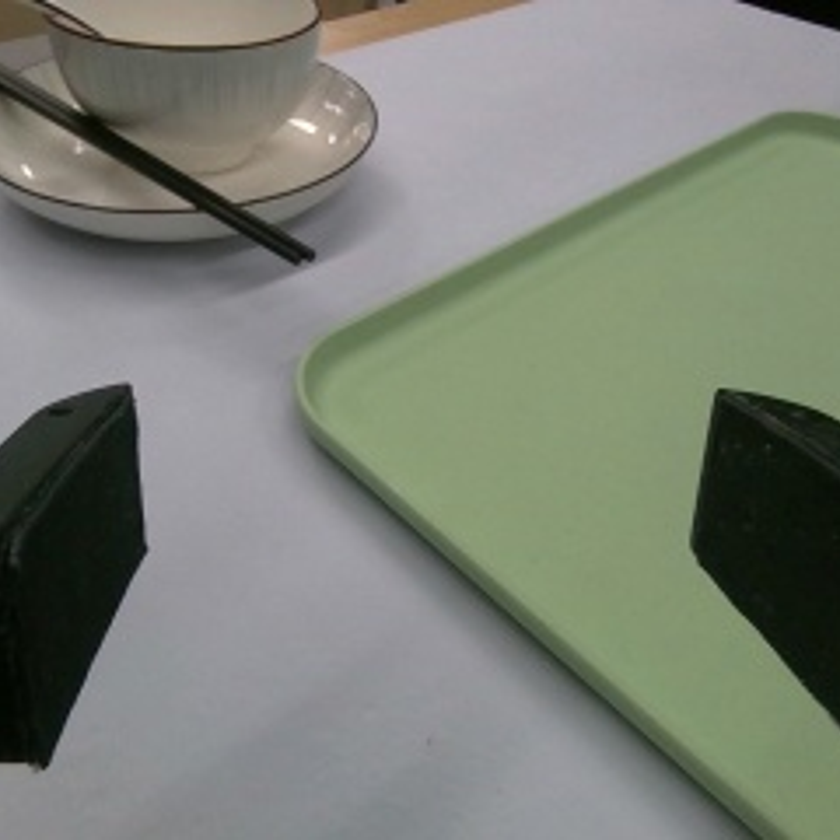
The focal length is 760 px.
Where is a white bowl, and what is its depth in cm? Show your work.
Pixel: (187, 71)
Endpoints: (68, 85), (306, 85)
Apparent size = 306 - 68 = 238 px
Real size ≈ 9.8 cm
Depth = focal length * real size / apparent size = 760 * 9.8 / 238 = 31.3 cm
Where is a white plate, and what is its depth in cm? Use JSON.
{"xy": [145, 211], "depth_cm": 28.1}
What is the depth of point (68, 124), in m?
0.32
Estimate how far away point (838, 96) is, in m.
0.47
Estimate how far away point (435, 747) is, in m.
0.17
